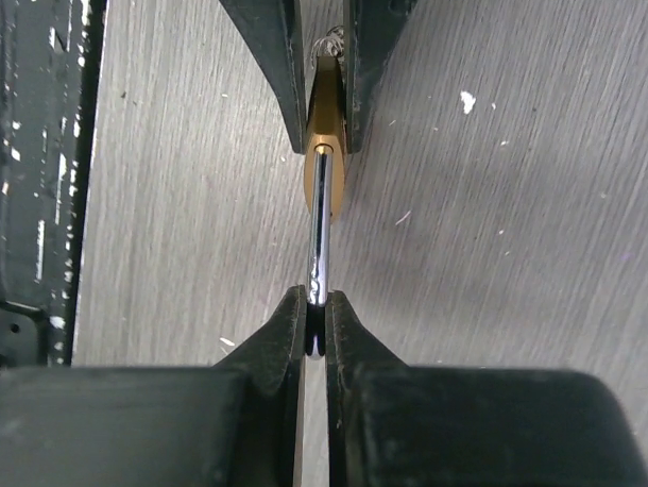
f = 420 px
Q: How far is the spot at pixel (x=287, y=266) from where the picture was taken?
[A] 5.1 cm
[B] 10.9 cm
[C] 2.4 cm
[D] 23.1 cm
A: [D] 23.1 cm
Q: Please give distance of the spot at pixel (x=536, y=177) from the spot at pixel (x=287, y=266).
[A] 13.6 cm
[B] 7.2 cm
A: [A] 13.6 cm
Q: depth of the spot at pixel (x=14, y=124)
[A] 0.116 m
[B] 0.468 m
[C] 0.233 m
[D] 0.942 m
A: [C] 0.233 m
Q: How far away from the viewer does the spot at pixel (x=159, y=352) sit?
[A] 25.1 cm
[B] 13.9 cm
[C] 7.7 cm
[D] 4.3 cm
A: [A] 25.1 cm
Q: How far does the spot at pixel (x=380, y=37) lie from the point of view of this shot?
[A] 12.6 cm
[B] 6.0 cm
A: [A] 12.6 cm
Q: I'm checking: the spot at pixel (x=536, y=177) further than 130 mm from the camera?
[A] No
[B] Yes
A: [B] Yes
